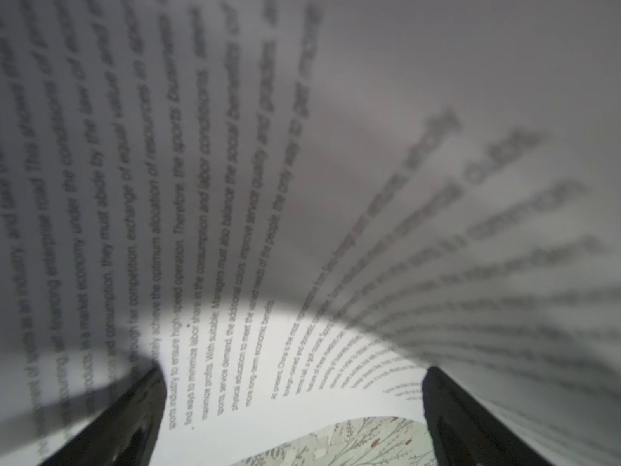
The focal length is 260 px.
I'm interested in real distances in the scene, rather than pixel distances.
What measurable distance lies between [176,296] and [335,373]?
0.095 meters

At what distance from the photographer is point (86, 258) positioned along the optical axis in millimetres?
70

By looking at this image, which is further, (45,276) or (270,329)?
(270,329)

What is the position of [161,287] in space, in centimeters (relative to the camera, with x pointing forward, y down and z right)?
(8.4, 1.7, -5.0)

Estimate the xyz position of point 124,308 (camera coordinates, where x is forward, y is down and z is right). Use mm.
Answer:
(80, 23, -60)

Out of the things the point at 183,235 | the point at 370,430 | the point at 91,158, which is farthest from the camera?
the point at 370,430

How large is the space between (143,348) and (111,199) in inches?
1.98

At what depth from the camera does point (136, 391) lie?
0.076 meters

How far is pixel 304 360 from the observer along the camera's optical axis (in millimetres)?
129

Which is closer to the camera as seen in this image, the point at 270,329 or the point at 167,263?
the point at 167,263

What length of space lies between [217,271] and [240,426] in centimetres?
7.8

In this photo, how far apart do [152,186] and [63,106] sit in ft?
0.078

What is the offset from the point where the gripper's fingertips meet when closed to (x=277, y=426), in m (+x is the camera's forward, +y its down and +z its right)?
(0.040, 0.042, -0.010)

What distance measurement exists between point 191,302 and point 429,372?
0.285ft

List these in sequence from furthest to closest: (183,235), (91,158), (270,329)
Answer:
(270,329)
(183,235)
(91,158)

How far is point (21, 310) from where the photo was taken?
67 millimetres

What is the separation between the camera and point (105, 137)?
0.060m

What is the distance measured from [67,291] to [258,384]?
82 millimetres

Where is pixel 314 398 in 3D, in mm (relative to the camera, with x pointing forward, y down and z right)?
(141, 83, 2)

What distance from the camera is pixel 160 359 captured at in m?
0.091

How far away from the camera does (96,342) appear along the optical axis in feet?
0.259

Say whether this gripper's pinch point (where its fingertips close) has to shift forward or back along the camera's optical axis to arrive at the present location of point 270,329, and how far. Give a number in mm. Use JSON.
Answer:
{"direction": "forward", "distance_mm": 19}

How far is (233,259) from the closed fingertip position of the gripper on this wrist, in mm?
47

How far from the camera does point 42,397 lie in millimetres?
74

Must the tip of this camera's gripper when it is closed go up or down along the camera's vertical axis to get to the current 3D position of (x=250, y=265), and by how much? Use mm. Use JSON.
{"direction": "up", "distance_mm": 39}

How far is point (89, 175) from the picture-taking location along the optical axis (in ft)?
0.205

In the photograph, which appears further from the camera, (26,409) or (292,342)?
(292,342)
